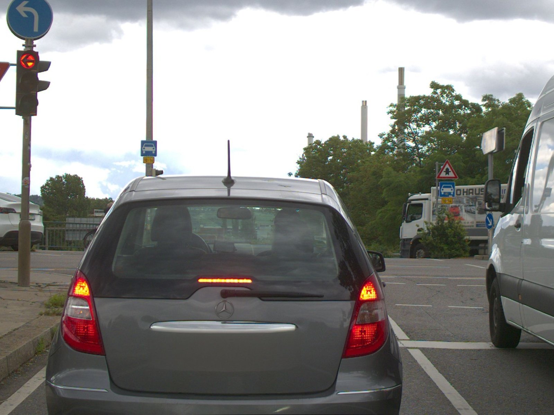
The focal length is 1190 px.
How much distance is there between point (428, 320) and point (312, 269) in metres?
8.46

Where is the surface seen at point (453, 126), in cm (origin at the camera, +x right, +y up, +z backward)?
(1086, 500, -7314)

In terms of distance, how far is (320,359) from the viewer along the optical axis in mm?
5511

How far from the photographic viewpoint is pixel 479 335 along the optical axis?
12714 mm

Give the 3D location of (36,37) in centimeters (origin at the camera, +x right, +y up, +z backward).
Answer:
(-319, 224, -1574)

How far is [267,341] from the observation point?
5512 mm

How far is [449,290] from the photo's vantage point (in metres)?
19.1

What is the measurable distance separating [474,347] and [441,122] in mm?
63829

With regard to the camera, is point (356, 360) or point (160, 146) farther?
point (160, 146)

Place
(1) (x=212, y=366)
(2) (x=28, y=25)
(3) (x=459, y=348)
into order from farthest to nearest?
1. (2) (x=28, y=25)
2. (3) (x=459, y=348)
3. (1) (x=212, y=366)

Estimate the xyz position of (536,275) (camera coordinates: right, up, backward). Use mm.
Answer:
(2166, -564, -9882)

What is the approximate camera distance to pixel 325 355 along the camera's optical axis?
18.1ft

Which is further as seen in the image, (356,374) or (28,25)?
(28,25)

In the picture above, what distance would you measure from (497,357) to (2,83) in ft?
25.8

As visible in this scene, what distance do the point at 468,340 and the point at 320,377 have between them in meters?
7.05

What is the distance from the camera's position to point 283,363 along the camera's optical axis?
5.34 meters

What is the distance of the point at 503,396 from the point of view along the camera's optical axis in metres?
8.90

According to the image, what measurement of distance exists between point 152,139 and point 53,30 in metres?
28.2

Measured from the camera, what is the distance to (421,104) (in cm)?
7563

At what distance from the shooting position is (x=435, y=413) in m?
8.18

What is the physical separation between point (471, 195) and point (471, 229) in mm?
3663

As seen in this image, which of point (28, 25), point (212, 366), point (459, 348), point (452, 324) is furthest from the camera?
point (28, 25)
